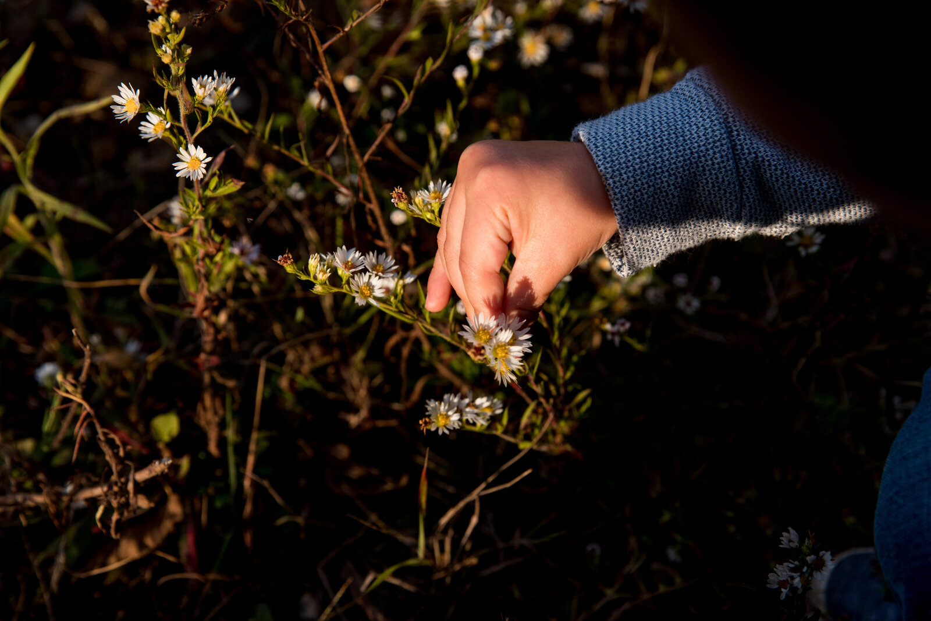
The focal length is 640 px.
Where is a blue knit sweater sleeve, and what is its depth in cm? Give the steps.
Pixel: (704, 177)
Edge pixels: (572, 138), (869, 205)
Size in pixels = √((869 − 572)² + (205 − 138)²) = 304 px
True size ≈ 11.8 cm
Depth = focal length × true size ÷ size in pixels = 640 × 11.8 ÷ 304 = 24.8 cm
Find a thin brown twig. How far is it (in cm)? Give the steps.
Pixel: (352, 144)
Edge pixels: (307, 20), (391, 252)
Size in pixels = √((391 − 307)² + (252 − 20)²) = 247 px
True size ≈ 10.2 cm
Depth = focal length × true size ÷ size in pixels = 640 × 10.2 ÷ 247 = 26.4 cm
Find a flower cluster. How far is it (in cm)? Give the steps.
Pixel: (354, 276)
Edge pixels: (277, 261), (415, 279)
Size in pixels = √((415 − 277)² + (279 − 261)²) = 139 px
True size ≈ 4.7 cm
Depth = focal length × true size ÷ size in pixels = 640 × 4.7 ÷ 139 = 21.6 cm
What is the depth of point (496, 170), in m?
0.235
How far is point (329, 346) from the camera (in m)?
0.344
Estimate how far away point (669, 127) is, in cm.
24.9
